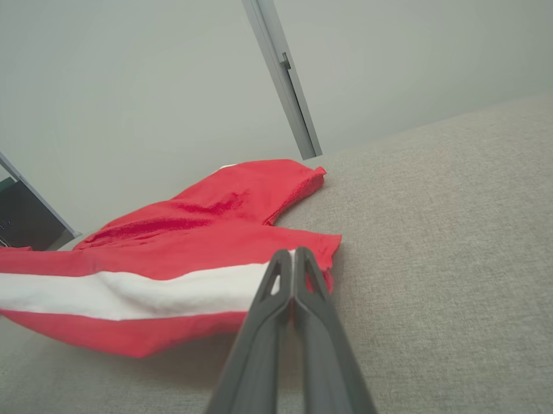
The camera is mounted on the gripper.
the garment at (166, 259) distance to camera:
7.6 inches.
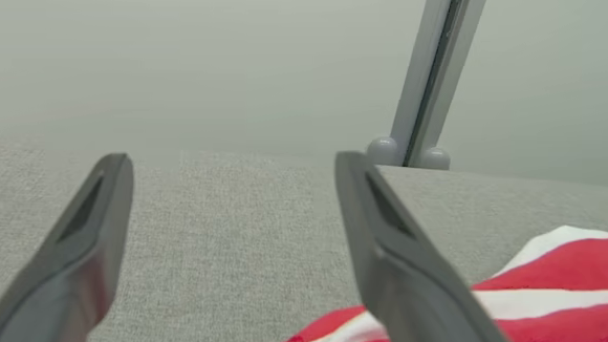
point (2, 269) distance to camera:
9.2 inches.
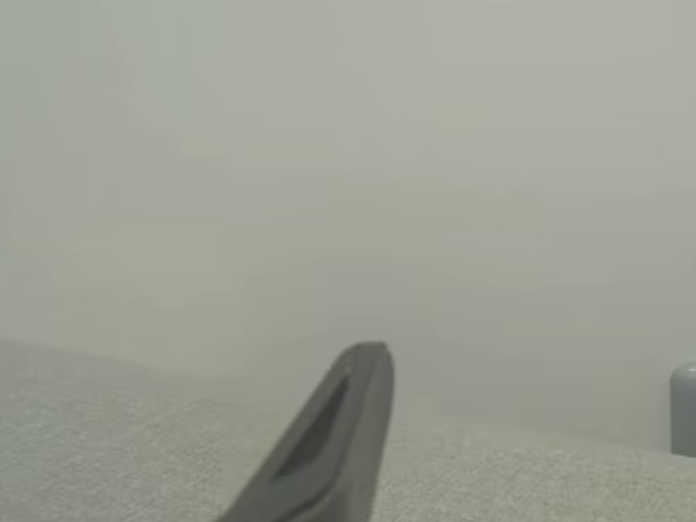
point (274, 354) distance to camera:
33.4 inches.
